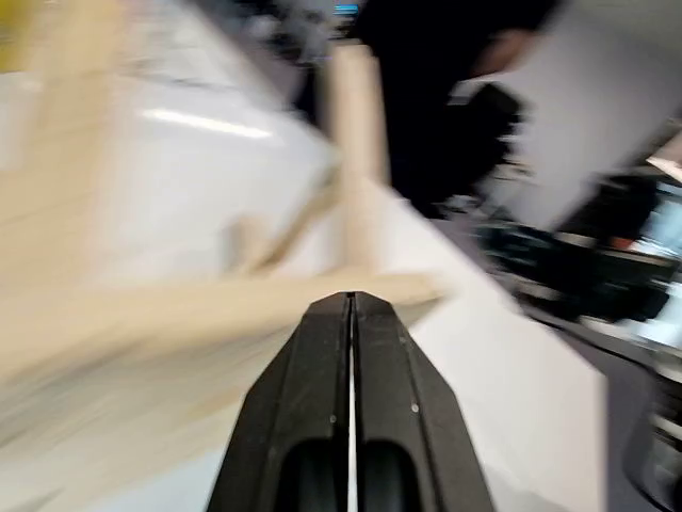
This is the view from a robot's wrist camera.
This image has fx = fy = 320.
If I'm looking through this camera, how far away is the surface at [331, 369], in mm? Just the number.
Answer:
64
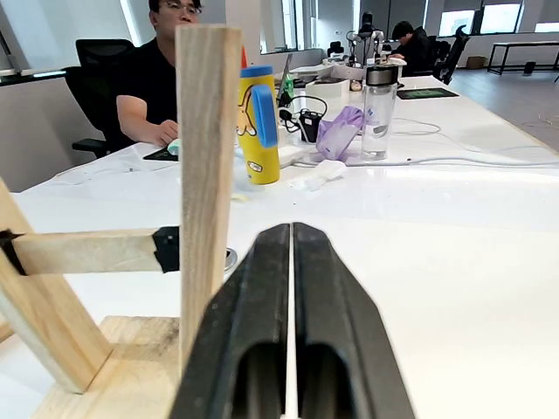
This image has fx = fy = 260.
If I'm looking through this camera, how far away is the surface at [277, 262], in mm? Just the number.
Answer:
72
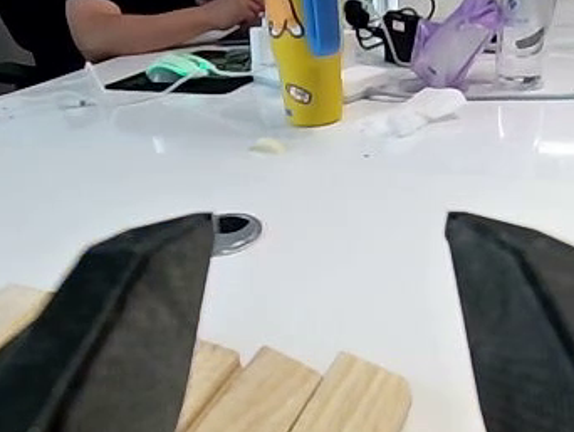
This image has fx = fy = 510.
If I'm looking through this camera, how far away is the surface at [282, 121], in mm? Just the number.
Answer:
604
